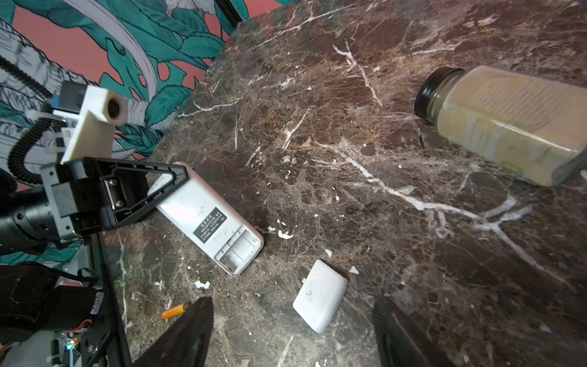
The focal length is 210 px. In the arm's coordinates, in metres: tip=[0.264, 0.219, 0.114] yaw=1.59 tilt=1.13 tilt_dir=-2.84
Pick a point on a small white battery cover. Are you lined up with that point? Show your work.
Small white battery cover: pixel (319, 298)
Where the gripper would land if lowered vertically: (353, 319)
Offset right in the image ≈ -0.026 m
Offset up in the image ≈ 0.015 m
Image right, in the arm's axes = (cos(yaw), sin(yaw)) = (cos(1.59), sin(1.59)) = (-0.019, 1.000)
Image up, in the arm's axes = (-sin(yaw), cos(yaw)) = (-1.000, -0.019)
Move = offset right · image right + offset up · image up = -0.026 · (-0.019, 1.000) + 0.015 · (-1.000, -0.019) = (-0.015, -0.026) m
Target = tip + move = (0.264, 0.219) + (-0.015, -0.026) = (0.249, 0.193) m
Distance to move = √((-0.015)² + (-0.026)²) = 0.030 m
Lined up (within 0.02 m)? 0.030 ≥ 0.02, so no
